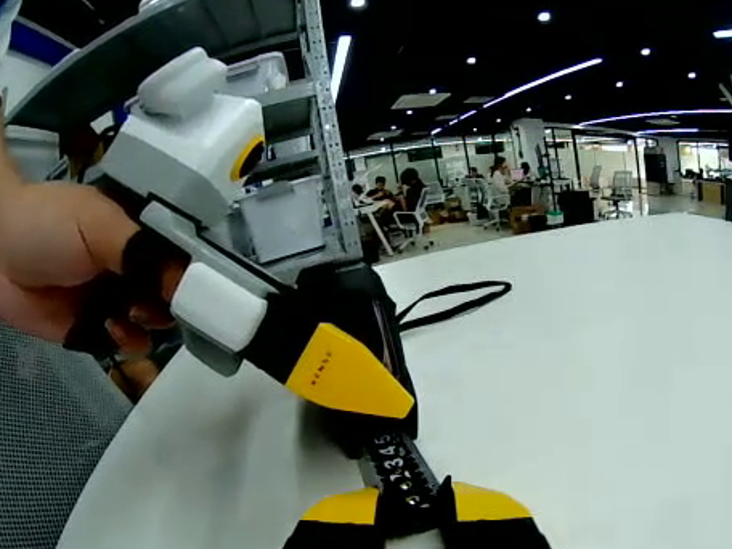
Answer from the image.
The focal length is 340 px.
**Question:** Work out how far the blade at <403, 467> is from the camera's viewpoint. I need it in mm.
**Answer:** 113 mm

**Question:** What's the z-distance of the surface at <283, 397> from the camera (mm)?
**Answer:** 216 mm

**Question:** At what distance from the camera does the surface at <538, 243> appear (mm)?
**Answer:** 490 mm

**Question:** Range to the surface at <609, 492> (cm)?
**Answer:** 8.1 cm

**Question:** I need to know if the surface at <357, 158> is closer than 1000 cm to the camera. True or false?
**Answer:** true

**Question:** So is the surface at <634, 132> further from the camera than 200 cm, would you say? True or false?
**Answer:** true

